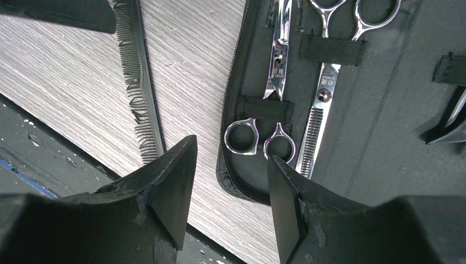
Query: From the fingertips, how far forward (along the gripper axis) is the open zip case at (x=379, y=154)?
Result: 1.6 cm
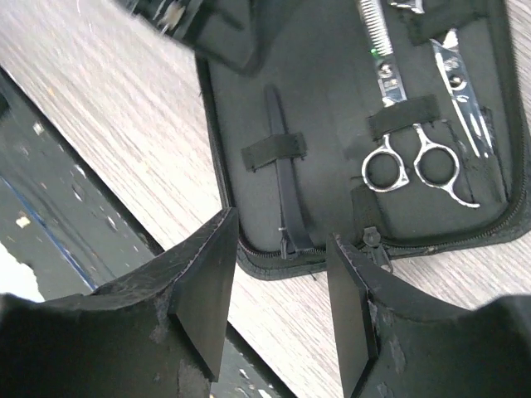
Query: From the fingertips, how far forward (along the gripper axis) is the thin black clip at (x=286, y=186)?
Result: 7.8 cm
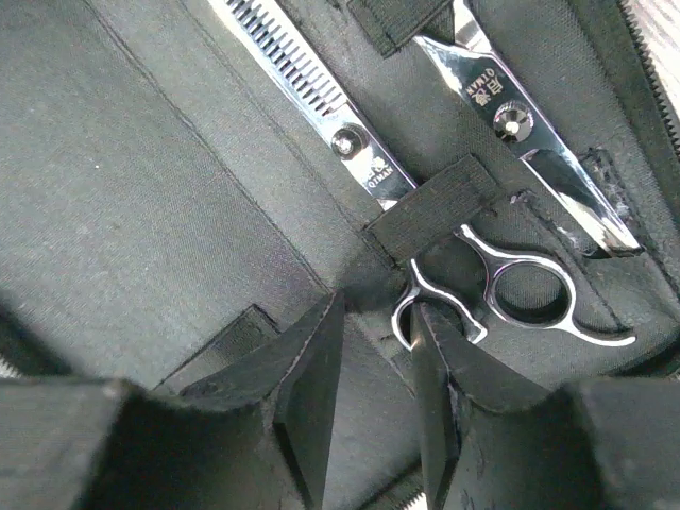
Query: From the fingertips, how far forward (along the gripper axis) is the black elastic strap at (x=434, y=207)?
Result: 1.2 cm
